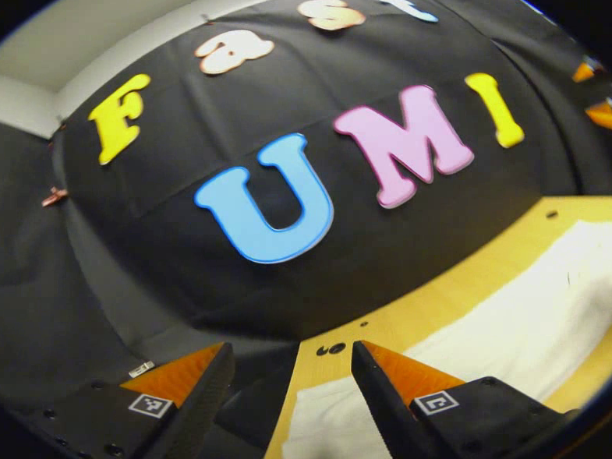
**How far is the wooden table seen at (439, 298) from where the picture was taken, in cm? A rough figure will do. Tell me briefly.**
About 65 cm from the camera.

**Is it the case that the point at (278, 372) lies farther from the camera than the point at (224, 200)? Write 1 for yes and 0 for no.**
1

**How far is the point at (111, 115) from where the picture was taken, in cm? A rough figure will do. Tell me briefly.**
It's about 58 cm away.

